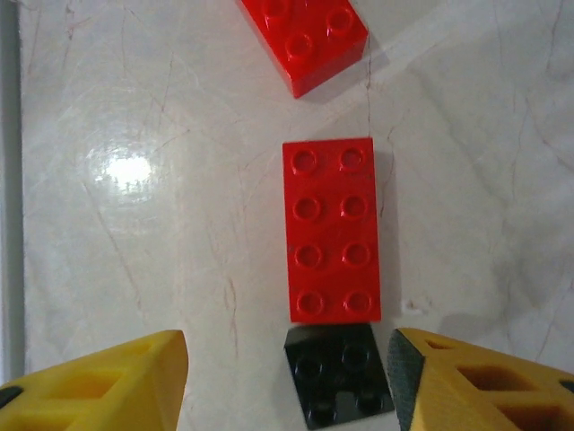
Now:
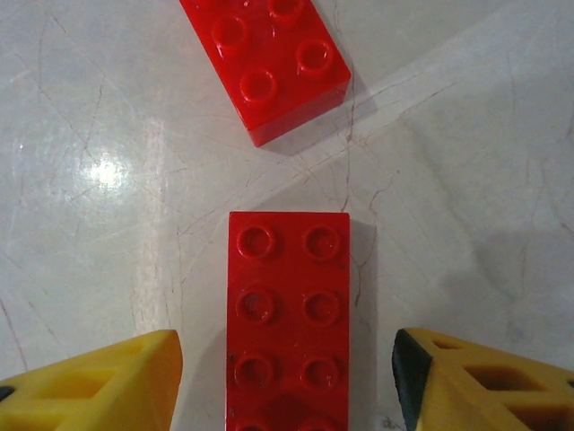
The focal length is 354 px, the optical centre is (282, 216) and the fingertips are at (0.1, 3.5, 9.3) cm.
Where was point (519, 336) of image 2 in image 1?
[512, 231]
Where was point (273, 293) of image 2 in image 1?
[319, 197]
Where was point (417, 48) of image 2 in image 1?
[419, 9]
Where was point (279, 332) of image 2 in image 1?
[325, 227]
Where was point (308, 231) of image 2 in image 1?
[342, 151]
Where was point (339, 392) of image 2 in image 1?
[372, 269]
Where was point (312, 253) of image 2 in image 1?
[346, 167]
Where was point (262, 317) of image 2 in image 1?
[311, 215]
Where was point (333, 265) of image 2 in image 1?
[362, 175]
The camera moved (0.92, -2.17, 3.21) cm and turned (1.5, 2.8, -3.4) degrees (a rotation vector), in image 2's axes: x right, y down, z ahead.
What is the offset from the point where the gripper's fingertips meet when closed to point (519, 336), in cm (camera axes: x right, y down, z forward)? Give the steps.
In image 1: (512, 231)
Lens distortion: small
Without the rotation = (512, 231) rotated by (-1.5, -2.8, 3.4) degrees = (487, 252)
Disparity in y = 252 − 336 = -84 px
Pixels from centre = 252 − 216 = 36 px
Depth = (focal length × move down − pixels from centre × move ahead) ÷ disparity = (354 × (-2.17) − 36 × 3.21) ÷ (-84) = (-768.18 − 115.56) ÷ (-84) = -883.74 ÷ (-84) = 10.5 cm
Right of the camera = (x − centre x) × depth ÷ focal length = (519 − 282) × 10.5 ÷ 354 = 7.0 cm
Down from the camera = (y − centre y) × depth ÷ focal length = (336 − 216) × 10.5 ÷ 354 = 3.6 cm
Offset = (right, down, depth) − fingertips = (7.0, 3.6, 10.5) − (0.1, 3.5, 9.3) = (6.9, 0.1, 1.2) cm
Between the fingers? no
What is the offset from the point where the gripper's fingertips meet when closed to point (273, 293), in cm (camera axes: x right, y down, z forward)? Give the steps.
In image 1: (319, 197)
Lens distortion: small
Without the rotation = (319, 197) rotated by (-1.5, -2.8, 3.4) degrees = (302, 208)
Disparity in y = 208 − 293 = -85 px
Pixels from centre = 208 − 216 = -8 px
Depth = (focal length × move down − pixels from centre × move ahead) ÷ disparity = (354 × (-2.17) − (-8) × 3.21) ÷ (-85) = (-768.18 − (-25.68)) ÷ (-85) = -742.5 ÷ (-85) = 8.7 cm
Right of the camera = (x − centre x) × depth ÷ focal length = (273 − 282) × 8.7 ÷ 354 = -0.2 cm
Down from the camera = (y − centre y) × depth ÷ focal length = (293 − 216) × 8.7 ÷ 354 = 1.9 cm
Offset = (right, down, depth) − fingertips = (-0.2, 1.9, 8.7) − (0.1, 3.5, 9.3) = (-0.3, -1.6, -0.6) cm
Between the fingers? maybe
